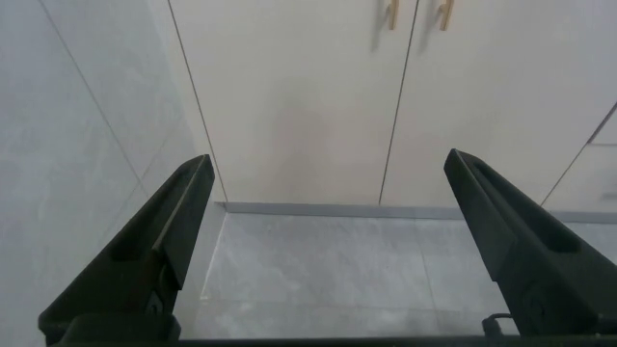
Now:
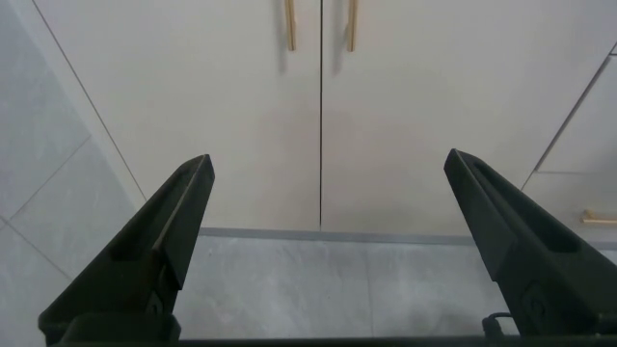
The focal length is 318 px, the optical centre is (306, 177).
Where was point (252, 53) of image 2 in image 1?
[353, 31]
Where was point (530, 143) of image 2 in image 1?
[587, 116]
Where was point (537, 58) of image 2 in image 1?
[607, 36]
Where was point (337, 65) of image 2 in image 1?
[427, 43]
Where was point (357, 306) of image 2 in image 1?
[414, 274]
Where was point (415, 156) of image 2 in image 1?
[480, 130]
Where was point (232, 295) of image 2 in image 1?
[297, 265]
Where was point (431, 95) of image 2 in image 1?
[505, 72]
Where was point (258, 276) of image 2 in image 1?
[319, 248]
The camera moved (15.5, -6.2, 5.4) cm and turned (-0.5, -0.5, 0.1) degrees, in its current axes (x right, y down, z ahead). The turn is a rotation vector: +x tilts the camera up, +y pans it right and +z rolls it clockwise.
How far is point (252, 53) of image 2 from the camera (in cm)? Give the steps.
In image 1: (353, 31)
Lens distortion: small
With the camera's turn undone = (353, 31) rotated by (0.5, 0.5, -0.1) degrees = (356, 27)
Disparity in x = 356 − 252 = 104 px
Pixels from centre = 356 − 306 = 50 px
Depth = (focal length × move right − pixels from centre × move ahead) ÷ disparity = (318 × 15.5 − 50 × 5.4) ÷ 104 = (4929 − 270) ÷ 104 = 4659 ÷ 104 = 44.8 cm
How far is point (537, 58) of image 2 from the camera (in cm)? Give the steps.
In image 1: (607, 36)
Lens distortion: small
With the camera's turn undone = (607, 36) rotated by (0.5, 0.5, -0.1) degrees = (613, 31)
Disparity in x = 613 − 537 = 76 px
Pixels from centre = 613 − 306 = 307 px
Depth = (focal length × move right − pixels from centre × move ahead) ÷ disparity = (318 × 15.5 − 307 × 5.4) ÷ 76 = (4929 − 1657.8) ÷ 76 = 3271.2 ÷ 76 = 43.0 cm
